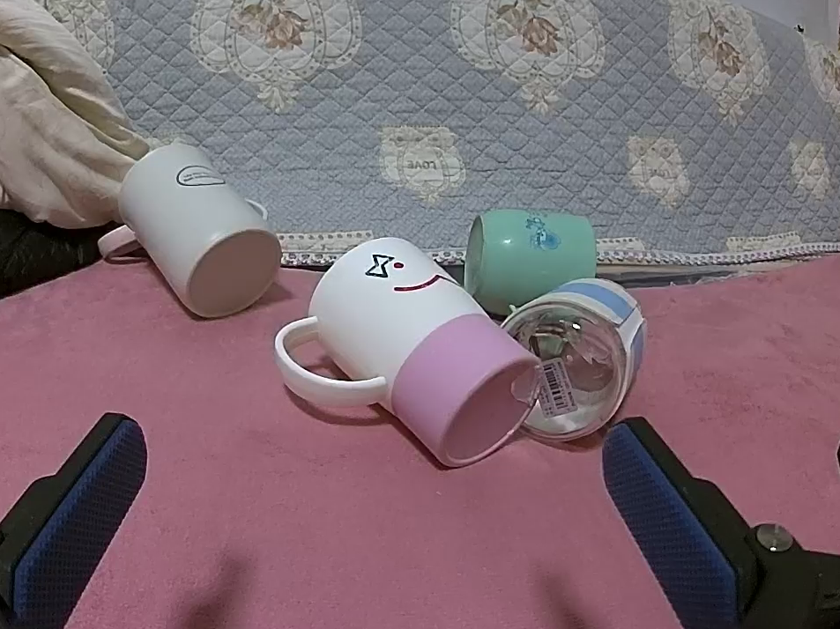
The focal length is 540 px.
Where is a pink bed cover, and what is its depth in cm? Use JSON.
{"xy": [316, 621], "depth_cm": 14.9}
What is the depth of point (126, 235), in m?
0.409
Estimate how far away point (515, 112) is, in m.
0.577
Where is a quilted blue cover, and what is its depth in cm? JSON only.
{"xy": [405, 85], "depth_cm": 57.1}
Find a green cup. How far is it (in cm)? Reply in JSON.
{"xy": [522, 255], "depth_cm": 39.1}
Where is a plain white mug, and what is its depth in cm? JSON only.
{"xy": [208, 240], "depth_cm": 32.1}
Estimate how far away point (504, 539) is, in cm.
19.5
